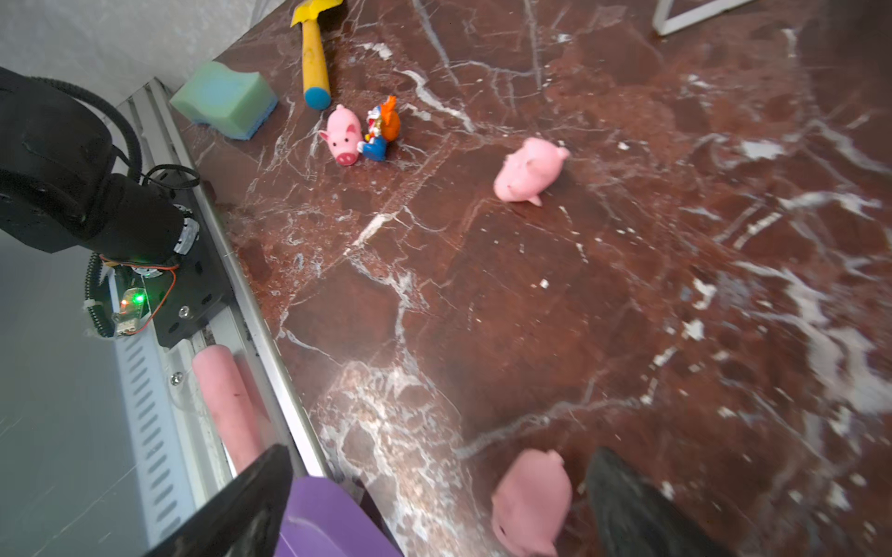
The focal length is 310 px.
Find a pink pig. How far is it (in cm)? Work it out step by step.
Position in the image: (531, 169)
Opposite edges: (505, 159), (551, 183)
Size in the image = √((551 - 505)² + (183 - 159)²) = 52 px
Actual size ≈ 3.5 cm
Depth = focal length · actual size / size in the image = 310 · 3.5 / 52 = 20.9 cm
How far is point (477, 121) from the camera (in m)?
0.271
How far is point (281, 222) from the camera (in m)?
0.291
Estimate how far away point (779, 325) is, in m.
0.168
